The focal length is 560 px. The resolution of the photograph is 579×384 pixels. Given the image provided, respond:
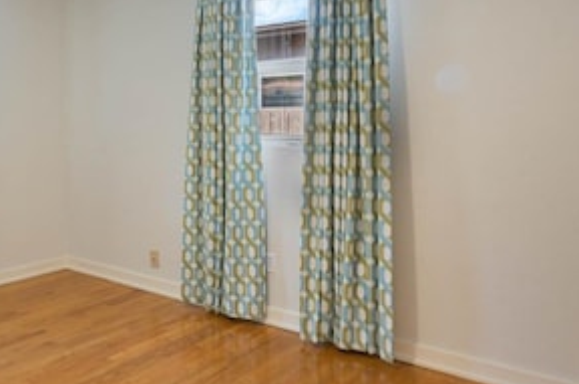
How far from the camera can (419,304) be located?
3.28 metres

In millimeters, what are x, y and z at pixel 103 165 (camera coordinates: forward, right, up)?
(4399, -1542, 209)

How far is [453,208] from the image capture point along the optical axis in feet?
10.4

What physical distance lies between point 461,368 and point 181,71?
2.47 metres

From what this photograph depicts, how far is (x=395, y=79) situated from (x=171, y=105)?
1644mm

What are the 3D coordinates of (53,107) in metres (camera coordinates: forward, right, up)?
(4.42, -2.03, 0.71)

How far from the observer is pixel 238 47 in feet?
11.6

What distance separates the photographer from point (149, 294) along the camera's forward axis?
4.15m

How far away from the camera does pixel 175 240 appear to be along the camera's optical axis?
13.5 ft

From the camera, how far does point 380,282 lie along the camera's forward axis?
10.6 feet

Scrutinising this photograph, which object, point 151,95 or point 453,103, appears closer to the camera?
point 453,103

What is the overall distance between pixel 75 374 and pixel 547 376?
87.6 inches

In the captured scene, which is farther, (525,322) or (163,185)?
(163,185)

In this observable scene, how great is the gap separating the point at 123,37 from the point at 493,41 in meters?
2.61

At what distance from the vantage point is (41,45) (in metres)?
4.24

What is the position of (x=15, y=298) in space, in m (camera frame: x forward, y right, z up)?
(3.80, -1.98, -0.79)

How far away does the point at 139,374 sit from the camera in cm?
286

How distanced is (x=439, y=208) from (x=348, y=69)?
859mm

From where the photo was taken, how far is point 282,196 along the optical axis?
363 centimetres

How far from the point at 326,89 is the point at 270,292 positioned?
135cm

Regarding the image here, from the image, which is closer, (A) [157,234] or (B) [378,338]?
(B) [378,338]
